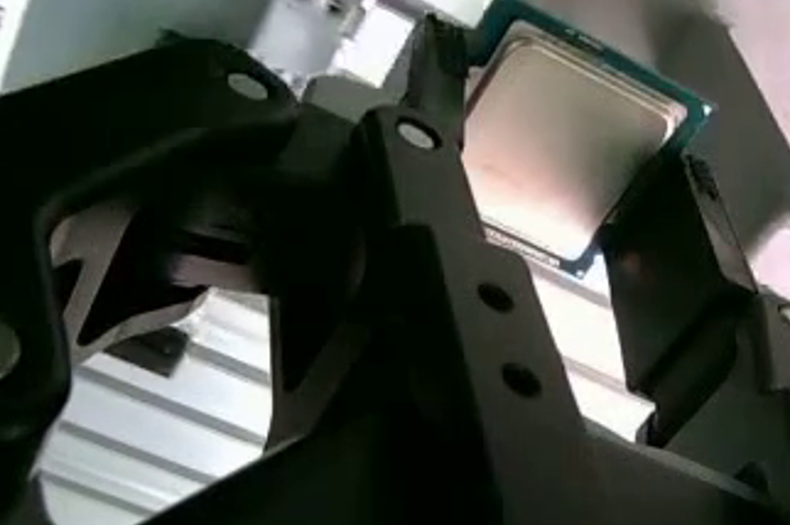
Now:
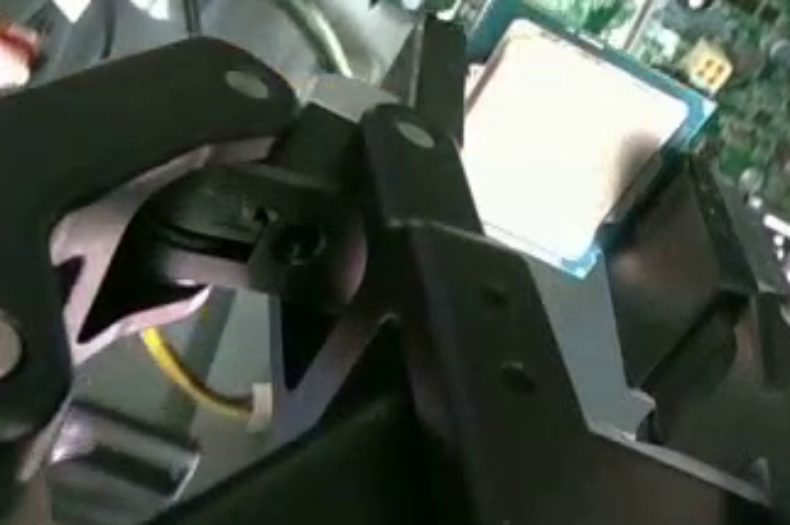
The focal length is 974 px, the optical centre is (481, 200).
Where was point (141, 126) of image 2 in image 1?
on the gripper
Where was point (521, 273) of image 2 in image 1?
on the gripper
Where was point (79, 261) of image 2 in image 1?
on the gripper
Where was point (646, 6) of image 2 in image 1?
out of view
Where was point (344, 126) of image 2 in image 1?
on the gripper
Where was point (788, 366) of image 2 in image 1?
on the gripper
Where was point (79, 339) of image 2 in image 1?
on the gripper
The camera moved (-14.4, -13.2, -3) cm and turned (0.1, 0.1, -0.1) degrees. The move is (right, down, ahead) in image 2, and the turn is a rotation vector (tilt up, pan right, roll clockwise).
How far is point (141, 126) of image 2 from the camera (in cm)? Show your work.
Same point in image 1: it moves with the camera, so can't triangulate
Depth ~ 9.4 cm
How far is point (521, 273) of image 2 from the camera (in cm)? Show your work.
Same point in image 1: it moves with the camera, so can't triangulate
Depth ~ 9.3 cm
